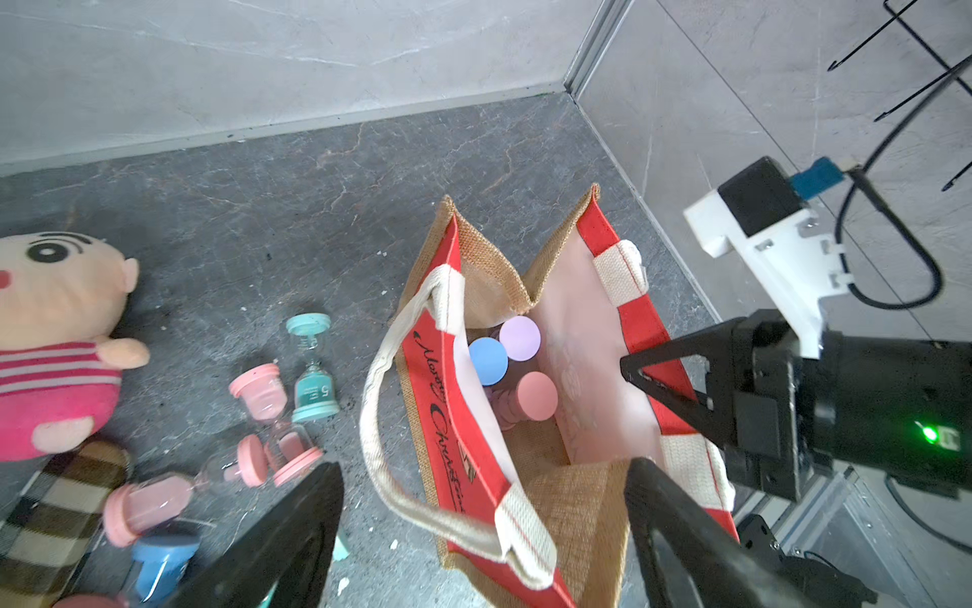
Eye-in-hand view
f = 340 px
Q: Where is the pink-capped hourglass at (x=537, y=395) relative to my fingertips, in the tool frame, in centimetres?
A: Right 5.1 centimetres, down 14.8 centimetres, forward 19.2 centimetres.
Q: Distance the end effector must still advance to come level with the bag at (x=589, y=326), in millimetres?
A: 180 millimetres.
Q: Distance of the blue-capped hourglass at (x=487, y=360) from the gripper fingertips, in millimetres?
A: 224 millimetres.
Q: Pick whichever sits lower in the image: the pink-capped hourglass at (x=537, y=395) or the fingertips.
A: The fingertips.
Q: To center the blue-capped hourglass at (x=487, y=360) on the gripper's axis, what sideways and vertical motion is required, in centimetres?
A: Right 0.3 centimetres, down 11.0 centimetres.
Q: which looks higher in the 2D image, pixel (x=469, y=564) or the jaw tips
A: The jaw tips.
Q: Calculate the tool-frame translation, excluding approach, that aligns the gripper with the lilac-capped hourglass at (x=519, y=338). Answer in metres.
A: Right 0.034 metres, down 0.102 metres.
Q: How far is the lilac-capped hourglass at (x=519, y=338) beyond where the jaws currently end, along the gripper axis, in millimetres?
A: 218 millimetres.
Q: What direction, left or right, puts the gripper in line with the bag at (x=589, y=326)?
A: Right.
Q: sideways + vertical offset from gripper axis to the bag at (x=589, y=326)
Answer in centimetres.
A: Right 8.7 centimetres, down 6.5 centimetres.
